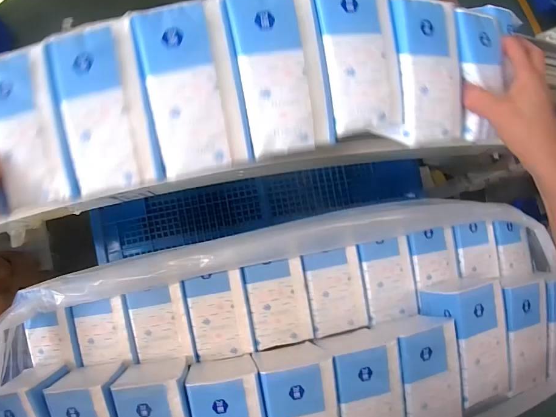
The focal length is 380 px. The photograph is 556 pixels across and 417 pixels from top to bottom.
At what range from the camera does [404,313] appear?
40.0 cm

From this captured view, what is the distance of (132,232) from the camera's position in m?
0.79

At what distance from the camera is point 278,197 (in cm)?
85.3

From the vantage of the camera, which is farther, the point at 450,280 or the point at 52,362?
the point at 450,280

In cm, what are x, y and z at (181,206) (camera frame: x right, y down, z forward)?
(-21.3, -0.7, 81.3)

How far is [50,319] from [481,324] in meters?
0.45

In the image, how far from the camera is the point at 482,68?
0.28 metres

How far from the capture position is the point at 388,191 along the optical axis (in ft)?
2.89

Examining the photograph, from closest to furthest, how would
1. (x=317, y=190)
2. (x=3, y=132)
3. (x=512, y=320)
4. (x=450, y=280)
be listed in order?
(x=3, y=132) → (x=512, y=320) → (x=450, y=280) → (x=317, y=190)

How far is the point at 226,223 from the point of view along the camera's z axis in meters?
0.84

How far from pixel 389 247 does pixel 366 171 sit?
1.606 feet

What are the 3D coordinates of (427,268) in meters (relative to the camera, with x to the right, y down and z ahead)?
(0.178, 0.064, 0.412)

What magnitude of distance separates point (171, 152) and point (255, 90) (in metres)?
0.07

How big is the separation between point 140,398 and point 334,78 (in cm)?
29.7

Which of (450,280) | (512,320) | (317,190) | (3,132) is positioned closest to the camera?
(3,132)

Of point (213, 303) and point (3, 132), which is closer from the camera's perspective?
point (3, 132)

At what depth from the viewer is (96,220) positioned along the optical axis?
771 mm

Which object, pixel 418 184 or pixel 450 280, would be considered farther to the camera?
pixel 418 184

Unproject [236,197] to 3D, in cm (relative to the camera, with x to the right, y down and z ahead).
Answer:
(-9.3, -2.6, 83.7)

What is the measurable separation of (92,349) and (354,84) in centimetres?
36.2

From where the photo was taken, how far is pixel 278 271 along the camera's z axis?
0.39 m

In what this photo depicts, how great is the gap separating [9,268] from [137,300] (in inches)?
24.10

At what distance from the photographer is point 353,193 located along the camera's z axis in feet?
2.87
